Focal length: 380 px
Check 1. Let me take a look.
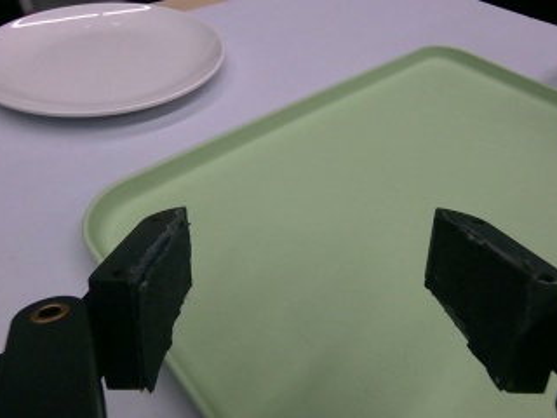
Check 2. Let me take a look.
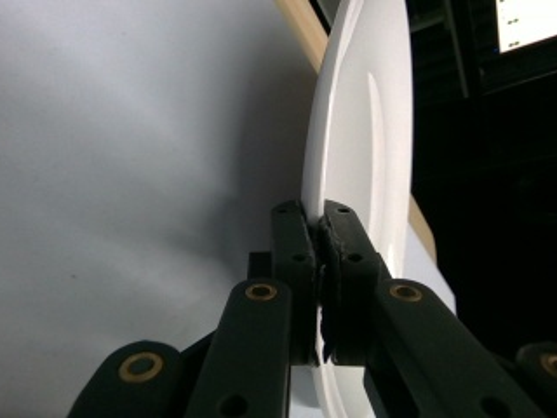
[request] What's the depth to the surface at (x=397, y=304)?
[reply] I'd estimate 69 mm.
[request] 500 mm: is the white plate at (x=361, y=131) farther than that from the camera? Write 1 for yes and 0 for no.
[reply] 0
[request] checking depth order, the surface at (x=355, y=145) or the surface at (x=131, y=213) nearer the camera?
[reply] The surface at (x=131, y=213) is nearer the lens.
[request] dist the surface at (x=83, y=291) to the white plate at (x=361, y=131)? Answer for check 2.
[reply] Close to 190 mm.
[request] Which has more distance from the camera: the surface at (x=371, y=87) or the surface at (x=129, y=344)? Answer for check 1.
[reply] The surface at (x=371, y=87) is further.
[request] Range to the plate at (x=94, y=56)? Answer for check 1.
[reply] It's 347 mm away.
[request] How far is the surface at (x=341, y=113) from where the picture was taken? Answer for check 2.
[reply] 214 mm or so.
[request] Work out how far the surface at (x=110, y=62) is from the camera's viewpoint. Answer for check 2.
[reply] I'd say 102 mm.
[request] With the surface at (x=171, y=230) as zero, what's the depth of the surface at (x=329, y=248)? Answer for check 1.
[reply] My estimate is 131 mm.
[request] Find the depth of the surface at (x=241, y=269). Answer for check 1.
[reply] The surface at (x=241, y=269) sits about 202 mm away.
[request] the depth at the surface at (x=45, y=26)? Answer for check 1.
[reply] It's about 358 mm away.
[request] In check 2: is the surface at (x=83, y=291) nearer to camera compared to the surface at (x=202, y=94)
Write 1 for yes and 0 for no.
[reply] 1
